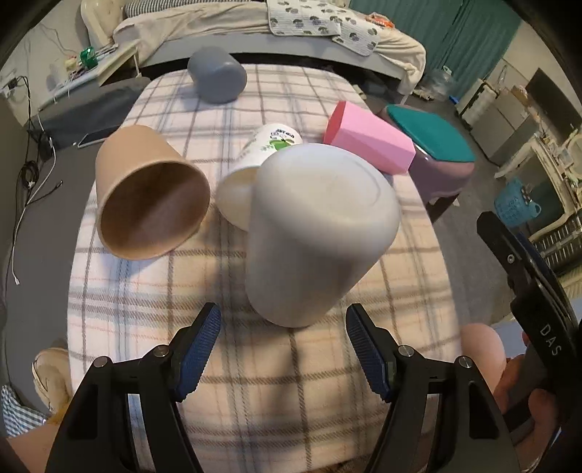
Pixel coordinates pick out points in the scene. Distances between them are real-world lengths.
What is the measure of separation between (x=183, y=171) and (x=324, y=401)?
0.706 ft

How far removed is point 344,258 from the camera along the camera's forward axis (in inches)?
3.02

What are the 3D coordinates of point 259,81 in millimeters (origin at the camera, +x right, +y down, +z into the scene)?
(-38, -284, 300)

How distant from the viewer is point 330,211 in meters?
0.073

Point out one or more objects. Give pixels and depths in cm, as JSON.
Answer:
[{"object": "white cup", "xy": [320, 233], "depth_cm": 7.3}]

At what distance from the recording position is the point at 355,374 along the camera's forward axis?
0.499 ft

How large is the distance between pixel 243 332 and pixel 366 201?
0.416 feet

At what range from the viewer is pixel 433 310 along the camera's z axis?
0.182 m

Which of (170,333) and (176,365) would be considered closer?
(176,365)

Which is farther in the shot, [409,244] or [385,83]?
[385,83]

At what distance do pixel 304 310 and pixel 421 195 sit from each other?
468 mm

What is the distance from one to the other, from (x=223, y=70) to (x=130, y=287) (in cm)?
27.3

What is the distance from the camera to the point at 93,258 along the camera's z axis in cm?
15.6

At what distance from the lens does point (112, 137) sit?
128 millimetres

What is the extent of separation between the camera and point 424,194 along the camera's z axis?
432mm

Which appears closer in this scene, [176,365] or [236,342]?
[176,365]

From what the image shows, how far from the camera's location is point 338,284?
0.306 feet

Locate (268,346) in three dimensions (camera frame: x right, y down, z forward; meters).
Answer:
(-0.010, 0.072, 0.155)
